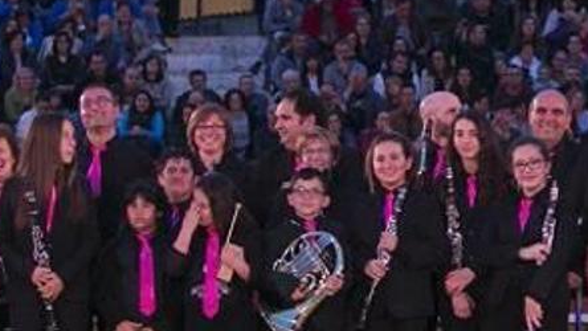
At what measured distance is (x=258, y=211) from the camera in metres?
16.0

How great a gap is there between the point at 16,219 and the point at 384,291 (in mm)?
1915

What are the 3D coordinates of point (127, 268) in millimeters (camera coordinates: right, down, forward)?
(-856, 528, 15529)

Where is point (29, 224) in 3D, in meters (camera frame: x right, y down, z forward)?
(-1.35, 0.30, 15.36)

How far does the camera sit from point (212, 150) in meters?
15.8

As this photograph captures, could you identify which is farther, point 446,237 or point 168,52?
point 168,52

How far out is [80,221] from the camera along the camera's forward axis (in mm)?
15433

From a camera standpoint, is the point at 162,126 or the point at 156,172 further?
the point at 162,126

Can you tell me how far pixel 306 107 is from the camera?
52.3ft

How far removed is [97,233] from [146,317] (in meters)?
0.50

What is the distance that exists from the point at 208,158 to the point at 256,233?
0.55 metres

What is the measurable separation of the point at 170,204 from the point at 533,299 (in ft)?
6.50

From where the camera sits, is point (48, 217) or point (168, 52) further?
point (168, 52)

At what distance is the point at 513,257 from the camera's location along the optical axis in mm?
15099

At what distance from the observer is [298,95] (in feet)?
52.5

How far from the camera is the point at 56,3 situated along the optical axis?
3003 centimetres

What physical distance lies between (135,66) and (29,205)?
1269 cm

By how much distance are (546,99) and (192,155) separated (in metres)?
1.88

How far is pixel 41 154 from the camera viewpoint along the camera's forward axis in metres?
15.4

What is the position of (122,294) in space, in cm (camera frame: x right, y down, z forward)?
(-88, 67, 1555)

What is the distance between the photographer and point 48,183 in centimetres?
1545
